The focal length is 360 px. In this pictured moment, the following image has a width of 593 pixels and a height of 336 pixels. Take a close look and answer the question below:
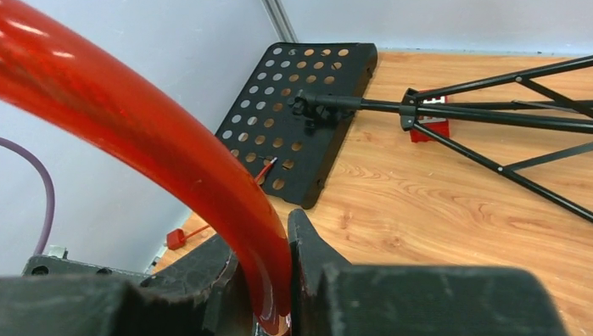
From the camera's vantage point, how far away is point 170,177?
65 millimetres

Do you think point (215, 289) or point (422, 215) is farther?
point (422, 215)

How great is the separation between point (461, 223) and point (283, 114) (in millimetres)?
393

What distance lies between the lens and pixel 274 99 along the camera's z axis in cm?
78.6

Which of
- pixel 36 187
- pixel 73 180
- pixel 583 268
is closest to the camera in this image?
pixel 583 268

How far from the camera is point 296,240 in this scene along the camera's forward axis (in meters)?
0.10

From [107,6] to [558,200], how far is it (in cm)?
74.3

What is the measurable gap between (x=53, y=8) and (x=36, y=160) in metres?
0.23

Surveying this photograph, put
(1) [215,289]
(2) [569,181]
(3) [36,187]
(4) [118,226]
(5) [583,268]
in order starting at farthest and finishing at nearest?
(4) [118,226] > (3) [36,187] > (2) [569,181] > (5) [583,268] > (1) [215,289]

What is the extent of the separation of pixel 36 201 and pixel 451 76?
0.77 meters

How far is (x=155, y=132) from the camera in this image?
0.06 meters

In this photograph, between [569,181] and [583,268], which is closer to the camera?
[583,268]

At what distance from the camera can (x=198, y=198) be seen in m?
0.07

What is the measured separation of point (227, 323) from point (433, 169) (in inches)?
23.17

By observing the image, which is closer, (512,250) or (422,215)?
(512,250)

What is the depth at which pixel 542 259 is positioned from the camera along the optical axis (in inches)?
18.85

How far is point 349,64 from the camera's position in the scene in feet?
2.53

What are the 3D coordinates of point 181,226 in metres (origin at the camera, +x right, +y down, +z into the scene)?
(-0.234, 0.119, 0.737)

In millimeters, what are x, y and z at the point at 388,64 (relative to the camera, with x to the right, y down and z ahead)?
(200, -227, 801)

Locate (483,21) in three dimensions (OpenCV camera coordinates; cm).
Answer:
(35.1, -27.6, 69.0)

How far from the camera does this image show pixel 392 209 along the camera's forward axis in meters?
0.60

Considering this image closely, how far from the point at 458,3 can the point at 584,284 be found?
0.51m

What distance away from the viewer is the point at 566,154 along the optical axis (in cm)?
50.0
